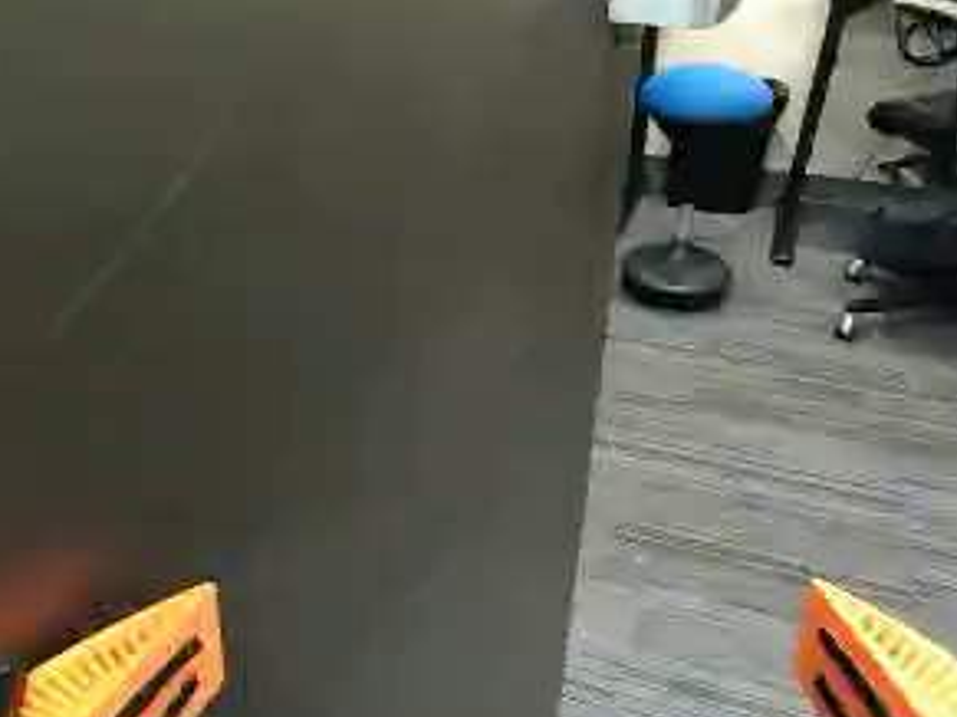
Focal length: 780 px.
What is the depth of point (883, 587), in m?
1.377
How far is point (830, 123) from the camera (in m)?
2.710
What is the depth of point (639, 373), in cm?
192.5
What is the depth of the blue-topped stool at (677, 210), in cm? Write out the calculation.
Physical size ≈ 61.2 cm
Edge pixels: (649, 304), (722, 65)
Apparent size = sqrt((722 - 649)^2 + (304 - 65)^2) = 250 px
Distance from the camera = focal length * physical size / apparent size = 780 * 61.2 / 250 = 190.9 cm
